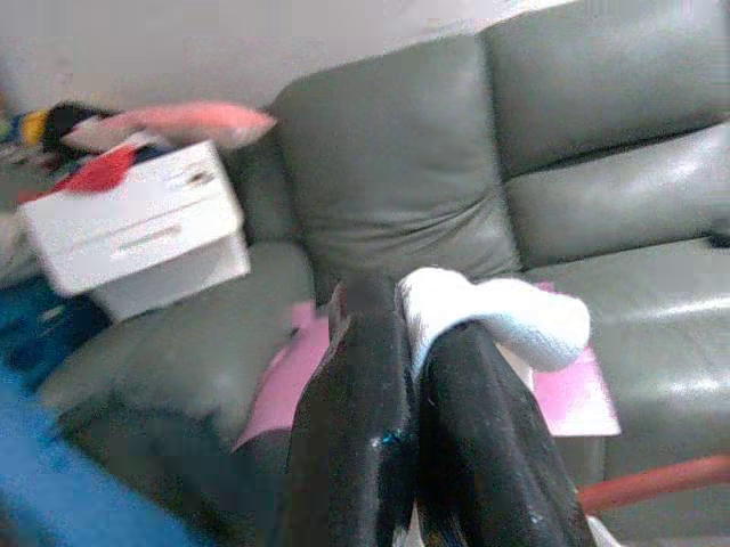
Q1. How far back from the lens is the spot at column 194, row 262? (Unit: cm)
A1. approx. 92.0 centimetres

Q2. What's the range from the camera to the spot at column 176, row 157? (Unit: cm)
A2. approx. 87.7 centimetres

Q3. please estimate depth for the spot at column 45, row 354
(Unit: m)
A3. approx. 0.868 metres

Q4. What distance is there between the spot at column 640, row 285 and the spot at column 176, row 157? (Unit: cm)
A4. approx. 90.6 centimetres

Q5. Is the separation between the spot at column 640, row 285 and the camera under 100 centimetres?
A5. yes

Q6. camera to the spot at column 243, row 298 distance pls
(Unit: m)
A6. approx. 0.922 metres

